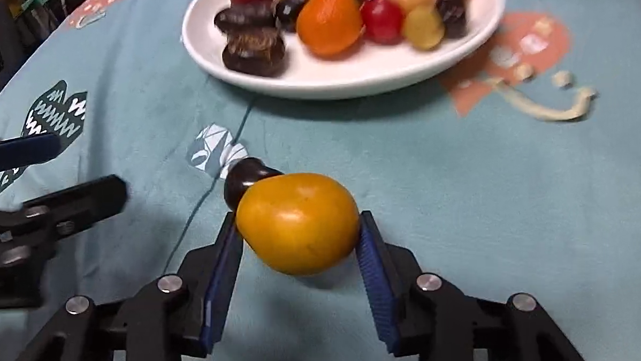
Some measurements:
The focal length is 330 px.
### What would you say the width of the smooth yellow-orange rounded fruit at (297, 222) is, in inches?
About 1.6 inches

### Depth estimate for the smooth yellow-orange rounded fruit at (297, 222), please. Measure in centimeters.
About 9.7 centimeters

